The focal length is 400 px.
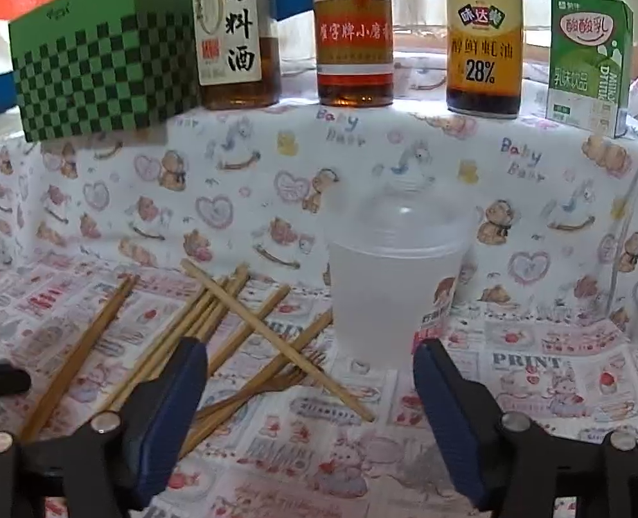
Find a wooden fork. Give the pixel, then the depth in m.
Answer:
[288,376], 0.241 m

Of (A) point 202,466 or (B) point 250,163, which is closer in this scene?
(A) point 202,466

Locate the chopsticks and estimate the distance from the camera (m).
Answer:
(209,321), 0.285 m

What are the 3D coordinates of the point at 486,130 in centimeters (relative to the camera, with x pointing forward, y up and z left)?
(24.1, 8.7, -11.5)

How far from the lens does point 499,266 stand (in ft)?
0.95

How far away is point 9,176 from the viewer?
1.193ft

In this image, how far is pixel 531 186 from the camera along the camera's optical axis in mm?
249

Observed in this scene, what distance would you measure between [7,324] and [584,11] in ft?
1.79

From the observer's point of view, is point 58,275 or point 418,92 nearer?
point 418,92

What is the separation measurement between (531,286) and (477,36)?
0.651 feet

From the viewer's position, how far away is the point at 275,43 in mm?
294

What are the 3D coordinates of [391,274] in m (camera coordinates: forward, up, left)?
(0.204, -0.008, -0.038)

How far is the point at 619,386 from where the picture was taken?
0.20m

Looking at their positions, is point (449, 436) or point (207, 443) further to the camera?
point (207, 443)

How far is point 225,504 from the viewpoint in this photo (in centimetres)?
16.0

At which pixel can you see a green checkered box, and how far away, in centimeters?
[101,59], 24.7 centimeters

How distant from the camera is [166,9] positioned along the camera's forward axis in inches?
10.09

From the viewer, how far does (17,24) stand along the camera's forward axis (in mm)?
238

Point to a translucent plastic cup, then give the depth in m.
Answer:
[394,290], 0.211 m

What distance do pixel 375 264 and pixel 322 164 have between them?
11.0 centimetres

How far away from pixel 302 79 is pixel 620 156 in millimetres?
273

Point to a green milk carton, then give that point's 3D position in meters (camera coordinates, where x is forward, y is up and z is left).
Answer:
(590,66), at (0.216, 0.141, -0.204)
